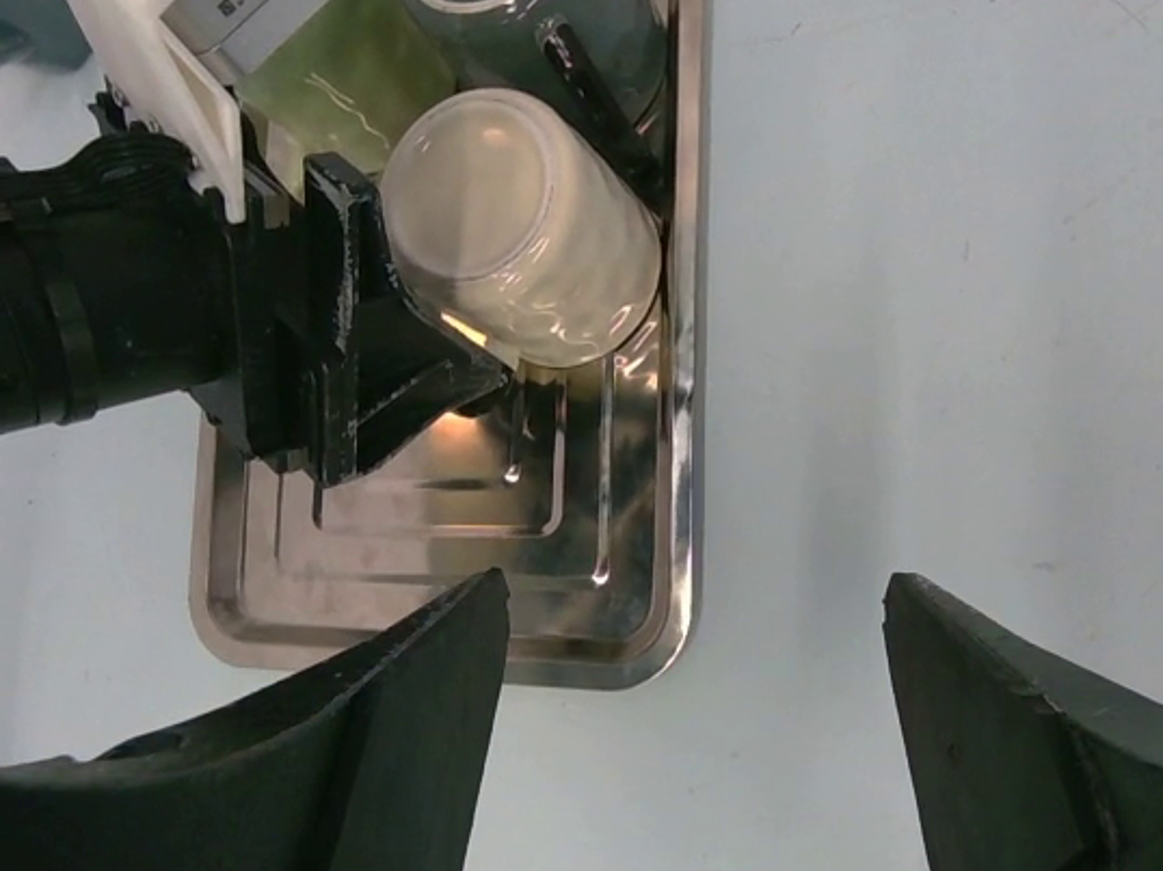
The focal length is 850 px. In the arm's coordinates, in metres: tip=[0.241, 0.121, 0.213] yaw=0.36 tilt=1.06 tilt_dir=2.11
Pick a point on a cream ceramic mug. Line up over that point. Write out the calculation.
Cream ceramic mug: at (515, 230)
Going straight down, the gripper lands at: (850, 602)
Error right in the image ≈ -0.099 m
Error up in the image ≈ 0.127 m
Image right, in the arm's axes = (cos(yaw), sin(yaw)) = (cos(0.36), sin(0.36)) = (0.936, 0.352)
Image up, in the arm's axes = (-sin(yaw), cos(yaw)) = (-0.352, 0.936)
Move = error right × image right + error up × image up = -0.099 × (0.936, 0.352) + 0.127 × (-0.352, 0.936) = (-0.137, 0.084) m
Goal = tip + move = (0.241, 0.121) + (-0.137, 0.084) = (0.104, 0.205) m
Length of the move = √((-0.137)² + 0.084²) = 0.161 m
Lined up before the move (within 0.02 m)? 0.161 ≥ 0.02, so no
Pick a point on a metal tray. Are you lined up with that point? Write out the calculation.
Metal tray: at (565, 489)
Going straight down, the gripper lands at: (850, 602)
Error right in the image ≈ -0.122 m
Error up in the image ≈ 0.049 m
Image right, in the arm's axes = (cos(yaw), sin(yaw)) = (cos(0.36), sin(0.36)) = (0.936, 0.352)
Image up, in the arm's axes = (-sin(yaw), cos(yaw)) = (-0.352, 0.936)
Move = error right × image right + error up × image up = -0.122 × (0.936, 0.352) + 0.049 × (-0.352, 0.936) = (-0.131, 0.003) m
Goal = tip + move = (0.241, 0.121) + (-0.131, 0.003) = (0.110, 0.124) m
Length of the move = √((-0.131)² + 0.003²) = 0.131 m
Lined up (within 0.02 m)? 0.131 ≥ 0.02, so no
